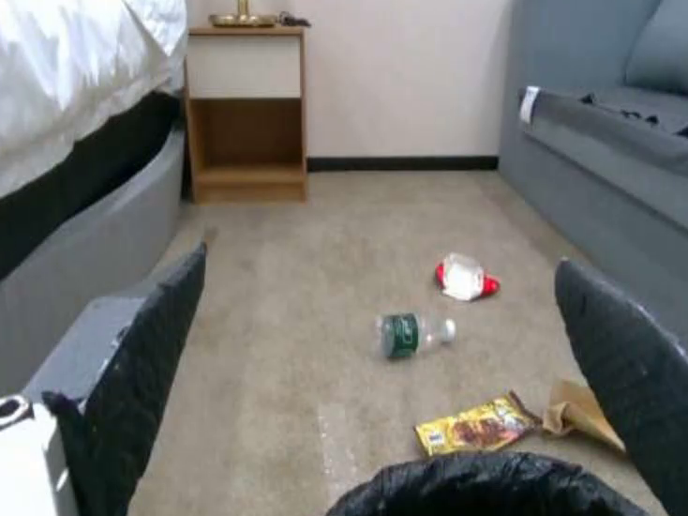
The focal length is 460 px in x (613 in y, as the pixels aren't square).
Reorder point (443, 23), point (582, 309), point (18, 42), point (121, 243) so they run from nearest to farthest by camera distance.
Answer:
1. point (582, 309)
2. point (18, 42)
3. point (121, 243)
4. point (443, 23)

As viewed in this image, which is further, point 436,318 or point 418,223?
point 418,223

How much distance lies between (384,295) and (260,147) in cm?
95.8

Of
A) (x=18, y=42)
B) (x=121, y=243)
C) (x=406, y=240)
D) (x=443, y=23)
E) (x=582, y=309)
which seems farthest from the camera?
(x=443, y=23)

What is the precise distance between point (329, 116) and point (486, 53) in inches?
26.18

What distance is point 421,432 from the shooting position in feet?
2.404

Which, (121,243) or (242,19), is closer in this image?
(121,243)

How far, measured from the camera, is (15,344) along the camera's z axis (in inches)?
29.06

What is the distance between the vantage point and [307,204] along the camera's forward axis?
63.89 inches

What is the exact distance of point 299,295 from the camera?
3.649 feet

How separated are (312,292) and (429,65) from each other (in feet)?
3.500

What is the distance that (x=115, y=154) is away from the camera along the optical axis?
1.108 m

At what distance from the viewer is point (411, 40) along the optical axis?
183.9 cm

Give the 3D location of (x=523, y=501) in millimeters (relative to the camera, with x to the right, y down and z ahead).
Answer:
(122, 124, 307)

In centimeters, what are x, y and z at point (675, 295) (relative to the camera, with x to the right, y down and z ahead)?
(69.2, 6.0, 94.7)

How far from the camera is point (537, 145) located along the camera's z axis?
156.4 centimetres

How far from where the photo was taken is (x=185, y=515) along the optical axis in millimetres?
627

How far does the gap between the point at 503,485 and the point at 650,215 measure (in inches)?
36.17

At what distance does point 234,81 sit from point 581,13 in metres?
1.267

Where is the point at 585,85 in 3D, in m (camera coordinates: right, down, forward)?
(0.909, -0.485, 1.729)

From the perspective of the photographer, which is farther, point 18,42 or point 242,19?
point 242,19

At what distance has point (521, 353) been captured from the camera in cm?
94.1

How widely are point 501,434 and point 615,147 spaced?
0.703 metres
